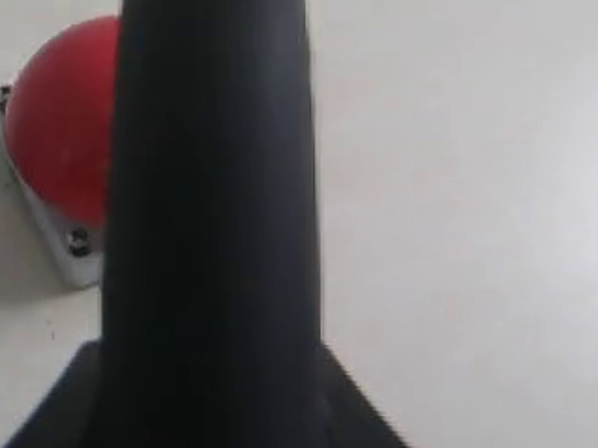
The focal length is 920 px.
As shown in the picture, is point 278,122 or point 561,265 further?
point 561,265

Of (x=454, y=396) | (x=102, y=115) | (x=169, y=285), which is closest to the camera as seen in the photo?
(x=169, y=285)

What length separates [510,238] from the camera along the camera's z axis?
0.411m

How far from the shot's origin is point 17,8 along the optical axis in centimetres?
40.6

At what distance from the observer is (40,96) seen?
0.321 meters

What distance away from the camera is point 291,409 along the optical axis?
0.260 ft

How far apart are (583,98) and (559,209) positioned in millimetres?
69

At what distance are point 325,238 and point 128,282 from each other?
1.025 feet

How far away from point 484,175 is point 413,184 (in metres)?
0.035

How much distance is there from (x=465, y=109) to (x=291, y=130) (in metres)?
0.372

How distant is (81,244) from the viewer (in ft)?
1.079

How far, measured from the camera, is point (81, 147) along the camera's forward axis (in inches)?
12.46

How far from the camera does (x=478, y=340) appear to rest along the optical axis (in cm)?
38.4

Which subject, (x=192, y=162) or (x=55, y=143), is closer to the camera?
(x=192, y=162)

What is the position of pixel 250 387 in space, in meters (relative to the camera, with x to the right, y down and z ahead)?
(-0.004, 0.013, 0.077)

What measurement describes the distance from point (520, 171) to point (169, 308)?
37.3 cm

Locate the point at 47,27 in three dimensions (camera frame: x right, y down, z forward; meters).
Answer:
(-0.114, -0.089, 0.406)

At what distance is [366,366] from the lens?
36.7 centimetres

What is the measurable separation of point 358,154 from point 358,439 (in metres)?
0.329

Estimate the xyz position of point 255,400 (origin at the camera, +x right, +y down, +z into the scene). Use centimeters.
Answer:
(-0.4, 1.4, 7.7)

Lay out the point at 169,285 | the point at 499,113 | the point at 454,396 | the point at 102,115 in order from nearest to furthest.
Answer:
the point at 169,285
the point at 102,115
the point at 454,396
the point at 499,113

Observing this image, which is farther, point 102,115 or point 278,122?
point 102,115

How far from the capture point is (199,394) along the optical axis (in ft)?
0.248
